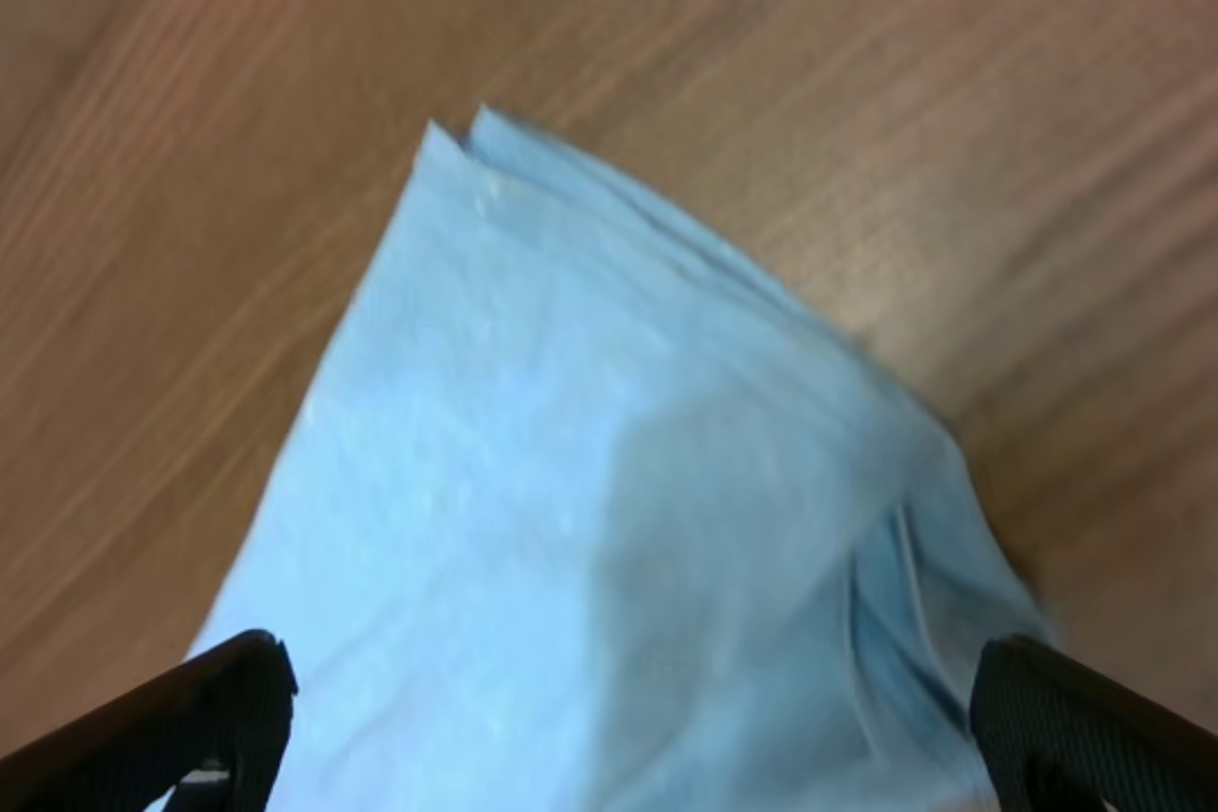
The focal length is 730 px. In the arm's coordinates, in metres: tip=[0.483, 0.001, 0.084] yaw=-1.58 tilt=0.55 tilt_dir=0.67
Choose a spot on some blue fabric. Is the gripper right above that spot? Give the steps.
Blue fabric: pixel (625, 576)
Spot straight below the gripper: (764, 542)
Error right in the image ≈ -0.036 m
Error up in the image ≈ -0.011 m
Image right, in the arm's axes = (cos(yaw), sin(yaw)) = (cos(-1.58), sin(-1.58)) = (-0.009, -1.000)
Image up, in the arm's axes = (-sin(yaw), cos(yaw)) = (1.000, -0.009)
Move = error right · image right + error up · image up = -0.036 · (-0.009, -1.000) + (-0.011) · (1.000, -0.009) = (-0.011, 0.036) m
New position = tip + move = (0.483, 0.001) + (-0.011, 0.036) = (0.472, 0.037) m
Distance to move = √((-0.011)² + 0.036²) = 0.038 m
Lined up (within 0.02 m)? 0.038 ≥ 0.02, so no
